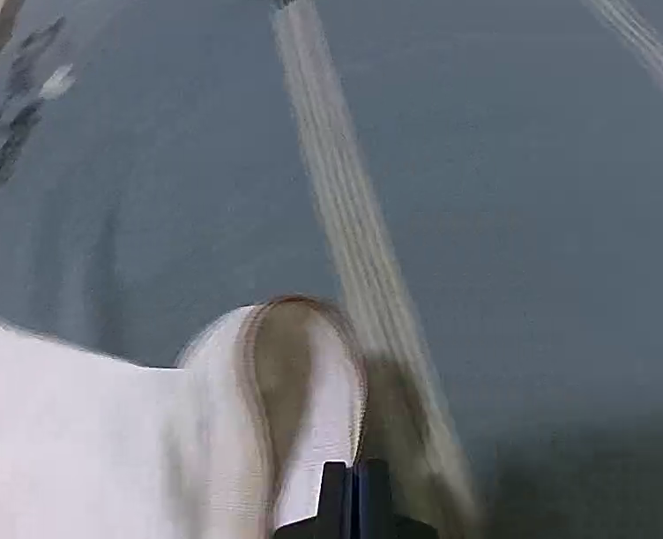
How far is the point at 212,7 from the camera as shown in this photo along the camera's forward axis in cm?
25.5

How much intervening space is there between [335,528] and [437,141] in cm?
12.9

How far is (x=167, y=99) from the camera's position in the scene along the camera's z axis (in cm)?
21.7

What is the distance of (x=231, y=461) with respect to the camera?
116 mm

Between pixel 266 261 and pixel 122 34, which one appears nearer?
pixel 266 261

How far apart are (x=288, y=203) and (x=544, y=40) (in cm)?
12.9

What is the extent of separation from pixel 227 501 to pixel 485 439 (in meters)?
0.062

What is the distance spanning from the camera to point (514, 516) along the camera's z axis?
0.361 feet

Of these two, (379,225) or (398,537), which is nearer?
(398,537)

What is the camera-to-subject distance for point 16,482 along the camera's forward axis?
136mm

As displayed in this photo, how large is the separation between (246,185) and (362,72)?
0.217 feet

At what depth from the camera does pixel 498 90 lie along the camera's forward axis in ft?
0.608

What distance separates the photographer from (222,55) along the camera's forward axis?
0.226 meters

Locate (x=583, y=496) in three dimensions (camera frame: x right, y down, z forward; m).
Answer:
(0.059, 0.052, 0.109)

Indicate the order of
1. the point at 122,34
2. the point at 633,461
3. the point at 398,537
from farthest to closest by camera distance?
the point at 122,34
the point at 633,461
the point at 398,537

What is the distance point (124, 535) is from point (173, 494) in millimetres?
19

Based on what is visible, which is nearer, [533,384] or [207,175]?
[533,384]

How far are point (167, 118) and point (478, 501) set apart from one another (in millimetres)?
180

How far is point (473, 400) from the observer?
0.416ft

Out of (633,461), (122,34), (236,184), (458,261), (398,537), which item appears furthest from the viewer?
(122,34)

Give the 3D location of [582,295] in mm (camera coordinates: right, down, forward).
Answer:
(68, 6, 137)

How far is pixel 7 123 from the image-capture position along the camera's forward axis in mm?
247

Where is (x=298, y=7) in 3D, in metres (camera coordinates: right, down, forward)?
(-0.016, -0.124, 0.237)
